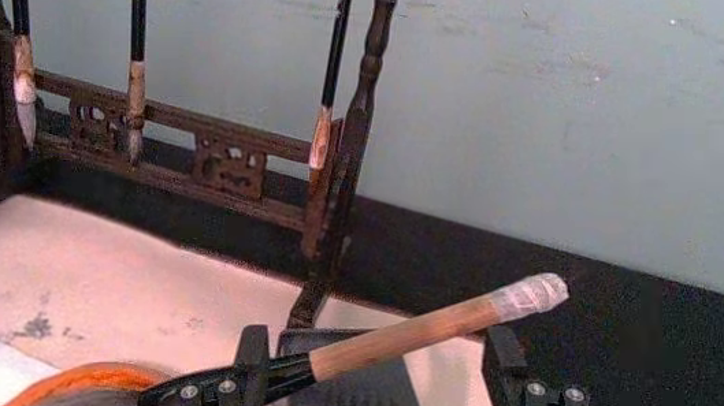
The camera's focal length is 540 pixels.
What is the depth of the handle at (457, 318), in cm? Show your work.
Actual span ≈ 11.4 cm
Endpoints: (311, 364), (566, 285)
Apparent span = sqrt((566 - 311)^2 + (364 - 285)^2) = 267 px
Depth = focal length * actual span / apparent span = 540 * 11.4 / 267 = 23.1 cm
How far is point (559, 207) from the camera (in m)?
0.475
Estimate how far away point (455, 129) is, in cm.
47.1
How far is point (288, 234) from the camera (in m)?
0.417
